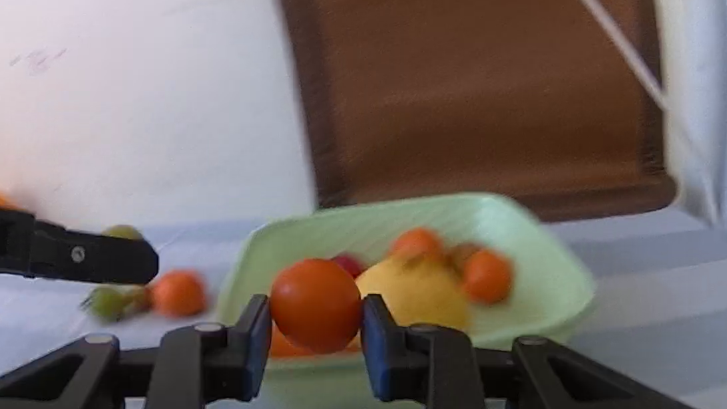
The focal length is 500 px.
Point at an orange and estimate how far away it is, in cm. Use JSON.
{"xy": [316, 303], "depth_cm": 13.1}
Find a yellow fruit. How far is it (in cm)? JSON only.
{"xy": [423, 291], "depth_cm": 22.2}
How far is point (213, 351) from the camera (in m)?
0.097
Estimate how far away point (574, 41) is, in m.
0.427
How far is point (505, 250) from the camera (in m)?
0.297
